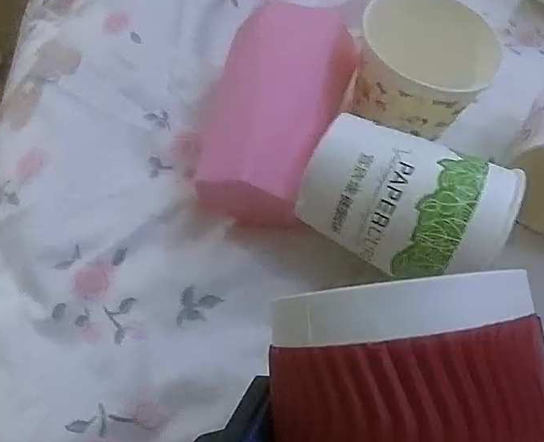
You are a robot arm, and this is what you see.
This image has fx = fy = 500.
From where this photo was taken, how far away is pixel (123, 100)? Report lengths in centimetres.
26.8 centimetres.
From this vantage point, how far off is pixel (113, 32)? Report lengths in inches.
11.1 inches.
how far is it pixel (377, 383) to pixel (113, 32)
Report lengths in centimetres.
27.5 centimetres.
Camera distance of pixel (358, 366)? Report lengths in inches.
3.2 inches.
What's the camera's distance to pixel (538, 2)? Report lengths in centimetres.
32.7 centimetres.
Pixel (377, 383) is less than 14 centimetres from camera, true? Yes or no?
Yes.
